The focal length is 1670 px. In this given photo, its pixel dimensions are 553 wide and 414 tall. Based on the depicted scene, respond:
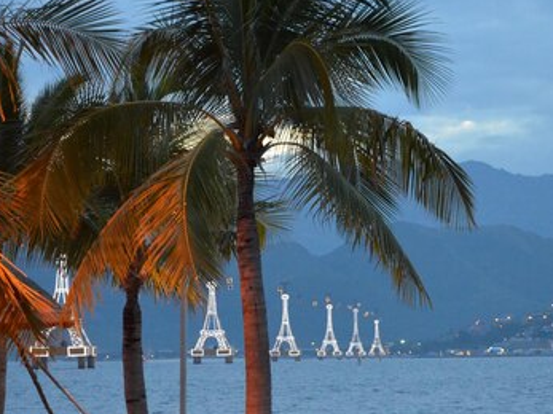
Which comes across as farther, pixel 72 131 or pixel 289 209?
pixel 289 209

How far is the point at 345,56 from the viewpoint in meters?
17.2

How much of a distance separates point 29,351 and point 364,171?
13.4 feet

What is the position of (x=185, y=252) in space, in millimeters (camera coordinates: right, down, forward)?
(-823, 412, 15152)

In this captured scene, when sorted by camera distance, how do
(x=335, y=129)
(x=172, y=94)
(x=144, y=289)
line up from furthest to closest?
(x=144, y=289)
(x=172, y=94)
(x=335, y=129)

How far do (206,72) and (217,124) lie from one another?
1.99ft

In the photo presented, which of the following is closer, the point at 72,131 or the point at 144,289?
the point at 72,131

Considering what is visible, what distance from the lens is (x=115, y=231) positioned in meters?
16.3

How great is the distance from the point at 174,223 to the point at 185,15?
285cm

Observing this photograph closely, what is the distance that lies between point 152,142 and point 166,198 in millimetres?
1814

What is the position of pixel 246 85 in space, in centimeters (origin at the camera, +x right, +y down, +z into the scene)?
(-30, -122, 1677)

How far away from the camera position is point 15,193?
1764 centimetres

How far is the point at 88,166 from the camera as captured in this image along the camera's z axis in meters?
17.1

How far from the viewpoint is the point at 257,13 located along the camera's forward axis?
16952 millimetres

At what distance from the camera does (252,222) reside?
16.7m

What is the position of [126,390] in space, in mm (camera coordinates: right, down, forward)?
(-2160, 2655, 24126)

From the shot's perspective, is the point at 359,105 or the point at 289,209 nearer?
the point at 359,105

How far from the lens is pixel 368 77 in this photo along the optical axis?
17.4 metres

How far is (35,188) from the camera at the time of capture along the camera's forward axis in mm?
17042

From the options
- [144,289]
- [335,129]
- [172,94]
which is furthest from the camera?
[144,289]

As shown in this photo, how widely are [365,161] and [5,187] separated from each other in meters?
3.87

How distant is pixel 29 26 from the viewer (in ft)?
52.5

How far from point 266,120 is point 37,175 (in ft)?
7.99
